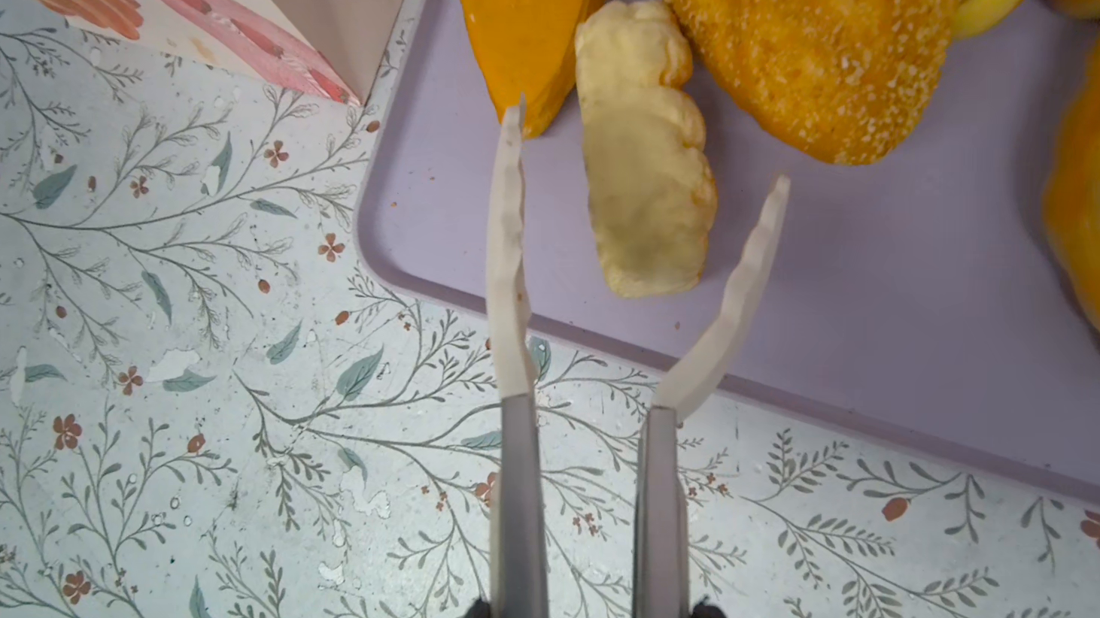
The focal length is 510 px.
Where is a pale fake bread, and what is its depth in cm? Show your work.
Location: (645, 219)
Edges: (631, 3), (663, 294)
Size in pixels = √((663 - 631)² + (294 - 3)²) = 293 px
True size ≈ 10.9 cm
Distance = focal length · true size / size in pixels = 510 · 10.9 / 293 = 19.0 cm
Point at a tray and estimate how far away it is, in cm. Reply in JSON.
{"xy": [896, 345], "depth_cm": 21.9}
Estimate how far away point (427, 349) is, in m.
0.253
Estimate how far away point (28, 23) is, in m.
0.312
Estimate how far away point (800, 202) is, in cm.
23.1
